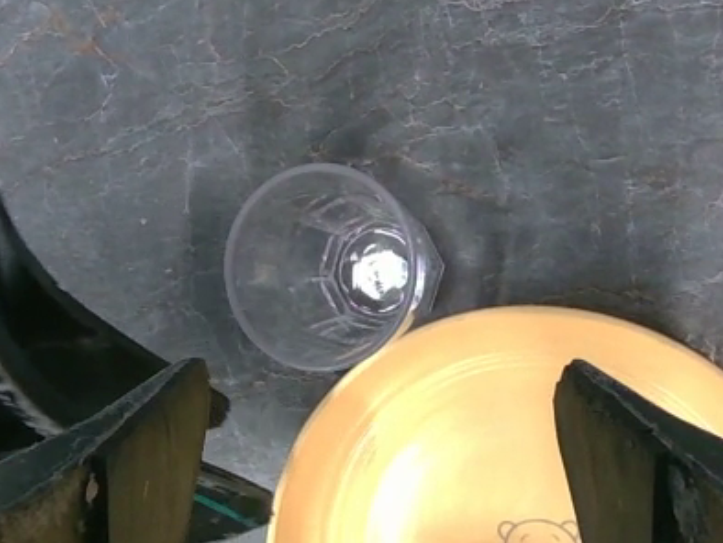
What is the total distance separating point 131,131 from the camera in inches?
12.98

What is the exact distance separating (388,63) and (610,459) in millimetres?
212

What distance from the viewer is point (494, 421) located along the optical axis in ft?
0.868

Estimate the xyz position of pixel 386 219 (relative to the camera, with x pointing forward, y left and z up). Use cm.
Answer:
(28.4, -1.0, 2.1)

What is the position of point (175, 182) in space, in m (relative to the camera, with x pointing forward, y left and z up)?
(0.321, 0.082, 0.039)

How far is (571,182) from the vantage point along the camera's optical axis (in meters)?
0.265

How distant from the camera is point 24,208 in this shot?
0.349m

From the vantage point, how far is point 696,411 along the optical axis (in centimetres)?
23.4

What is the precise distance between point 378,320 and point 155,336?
0.349 feet

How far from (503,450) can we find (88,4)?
0.272 meters

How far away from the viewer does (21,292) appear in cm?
23.3

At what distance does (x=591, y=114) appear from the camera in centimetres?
26.3

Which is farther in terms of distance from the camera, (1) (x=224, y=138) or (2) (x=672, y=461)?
(1) (x=224, y=138)

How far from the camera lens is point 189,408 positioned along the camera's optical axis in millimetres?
139

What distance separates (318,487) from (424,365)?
0.064 m

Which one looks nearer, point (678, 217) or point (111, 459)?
point (111, 459)

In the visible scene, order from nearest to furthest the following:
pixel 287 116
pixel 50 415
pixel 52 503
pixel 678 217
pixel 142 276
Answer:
pixel 52 503
pixel 50 415
pixel 678 217
pixel 287 116
pixel 142 276

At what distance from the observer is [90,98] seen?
0.338 metres

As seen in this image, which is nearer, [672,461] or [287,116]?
[672,461]

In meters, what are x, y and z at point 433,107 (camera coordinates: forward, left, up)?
(0.283, -0.029, 0.064)

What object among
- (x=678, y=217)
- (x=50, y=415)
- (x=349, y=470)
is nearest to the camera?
(x=50, y=415)

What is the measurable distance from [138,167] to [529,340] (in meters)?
0.191

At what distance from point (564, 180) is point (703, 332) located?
0.243ft
